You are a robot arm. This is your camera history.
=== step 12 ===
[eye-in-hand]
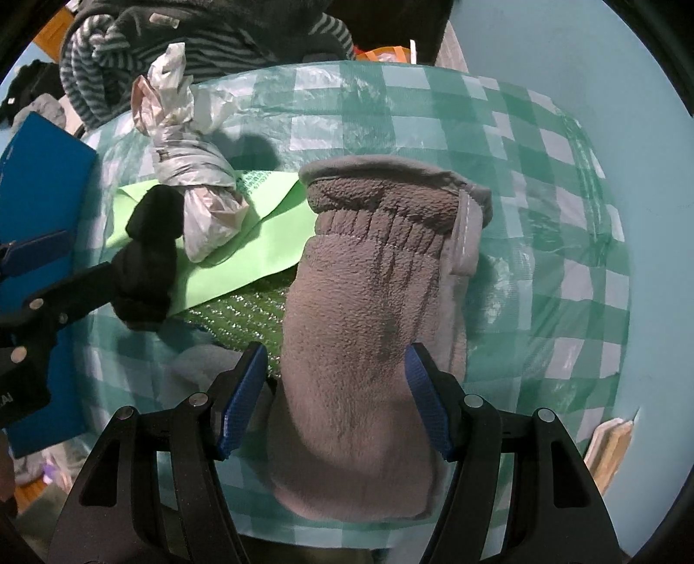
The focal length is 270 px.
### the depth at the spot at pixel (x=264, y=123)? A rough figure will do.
~7 inches.

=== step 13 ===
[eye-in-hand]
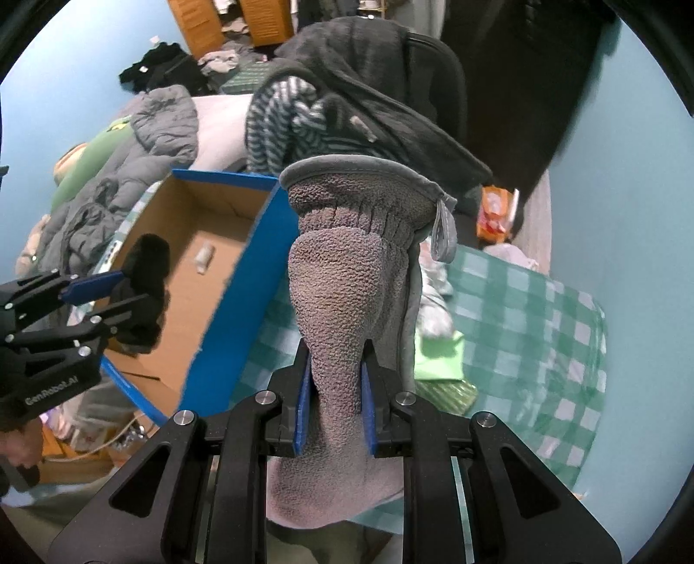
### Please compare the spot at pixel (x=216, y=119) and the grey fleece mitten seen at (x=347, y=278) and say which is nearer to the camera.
The grey fleece mitten seen at (x=347, y=278).

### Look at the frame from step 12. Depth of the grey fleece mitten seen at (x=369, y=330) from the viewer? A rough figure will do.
~4 inches.

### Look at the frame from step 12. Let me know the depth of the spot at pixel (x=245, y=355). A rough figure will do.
~4 inches.

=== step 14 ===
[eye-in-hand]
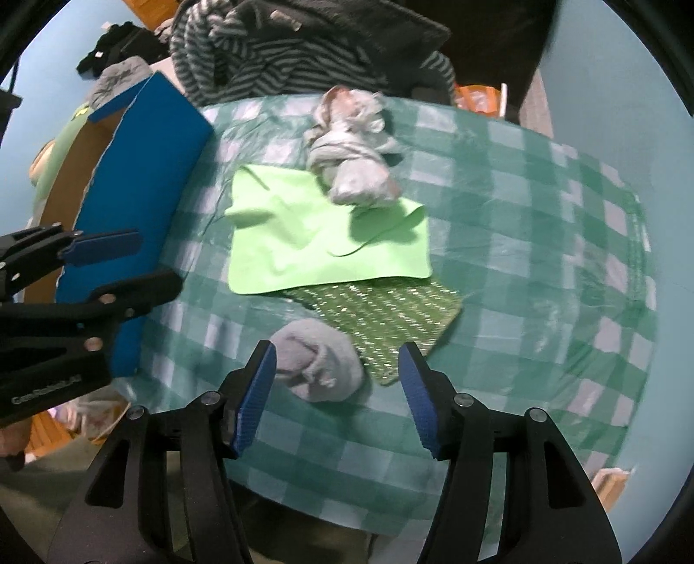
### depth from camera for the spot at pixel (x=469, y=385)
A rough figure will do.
~6 inches.

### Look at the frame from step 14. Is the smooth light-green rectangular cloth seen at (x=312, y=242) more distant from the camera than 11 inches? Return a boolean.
False

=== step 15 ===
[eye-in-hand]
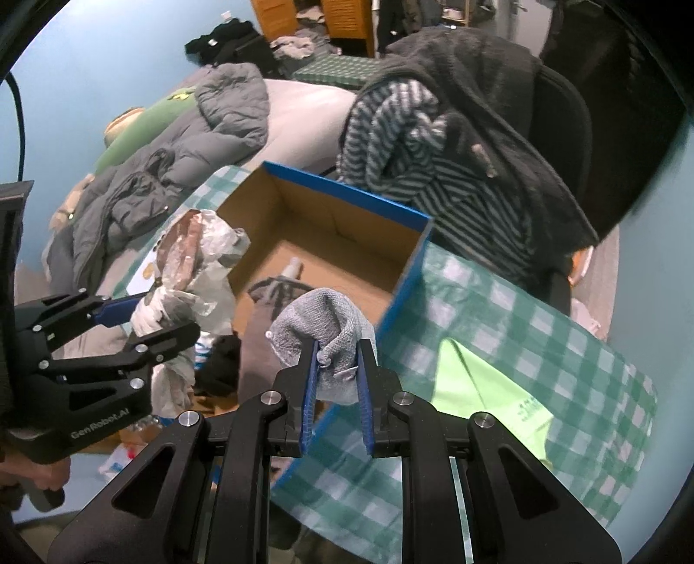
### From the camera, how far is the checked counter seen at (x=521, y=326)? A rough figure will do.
~11 inches.

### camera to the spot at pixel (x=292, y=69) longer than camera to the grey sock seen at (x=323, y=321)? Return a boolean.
True

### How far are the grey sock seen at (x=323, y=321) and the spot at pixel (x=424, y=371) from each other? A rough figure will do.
~8 inches.

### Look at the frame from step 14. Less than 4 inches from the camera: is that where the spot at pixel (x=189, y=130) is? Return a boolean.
False

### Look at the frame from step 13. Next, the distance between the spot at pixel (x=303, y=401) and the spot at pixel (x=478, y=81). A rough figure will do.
~39 inches.

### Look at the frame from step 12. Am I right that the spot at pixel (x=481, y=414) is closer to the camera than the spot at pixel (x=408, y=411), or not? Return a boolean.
True

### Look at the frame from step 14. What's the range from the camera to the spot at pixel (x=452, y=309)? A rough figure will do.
~6 inches.

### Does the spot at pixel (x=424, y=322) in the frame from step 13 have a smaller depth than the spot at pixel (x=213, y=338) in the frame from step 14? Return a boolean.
False

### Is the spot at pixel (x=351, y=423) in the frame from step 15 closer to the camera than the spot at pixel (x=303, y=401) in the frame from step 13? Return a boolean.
False

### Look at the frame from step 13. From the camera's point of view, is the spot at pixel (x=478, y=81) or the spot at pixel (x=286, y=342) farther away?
The spot at pixel (x=478, y=81).

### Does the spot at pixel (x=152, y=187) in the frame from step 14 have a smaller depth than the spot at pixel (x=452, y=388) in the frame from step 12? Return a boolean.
False

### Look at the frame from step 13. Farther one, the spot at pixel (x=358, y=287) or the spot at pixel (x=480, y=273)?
The spot at pixel (x=480, y=273).

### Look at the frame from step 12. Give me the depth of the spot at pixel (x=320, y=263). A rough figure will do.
~4 inches.

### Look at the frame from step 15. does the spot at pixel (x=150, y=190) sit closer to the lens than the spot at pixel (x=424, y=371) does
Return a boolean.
False

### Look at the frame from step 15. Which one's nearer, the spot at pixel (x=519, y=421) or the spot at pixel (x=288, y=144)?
The spot at pixel (x=519, y=421).

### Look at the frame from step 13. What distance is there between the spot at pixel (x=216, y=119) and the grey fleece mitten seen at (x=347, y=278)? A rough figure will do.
~53 inches.

